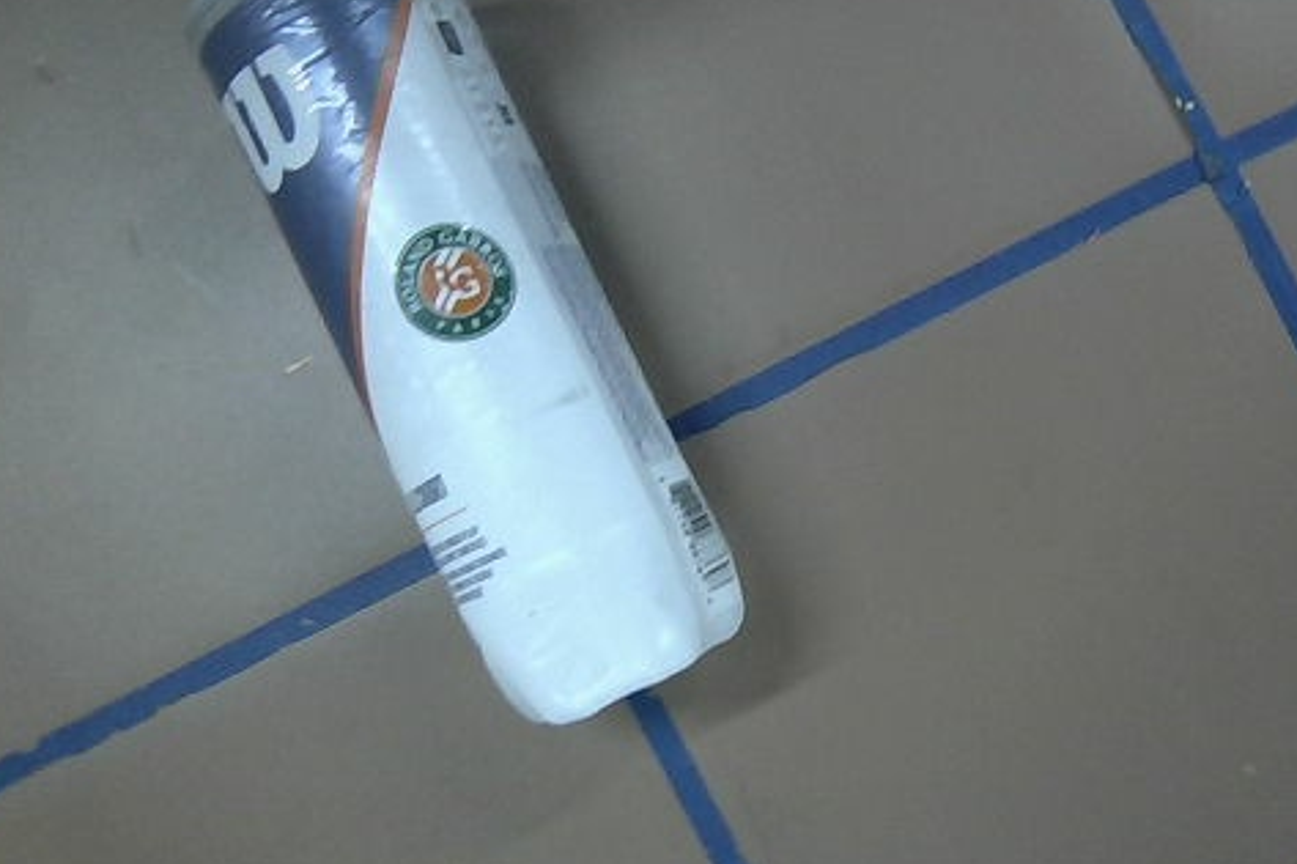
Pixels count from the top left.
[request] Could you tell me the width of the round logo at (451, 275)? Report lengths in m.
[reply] 0.029
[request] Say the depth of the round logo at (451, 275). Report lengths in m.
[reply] 0.324
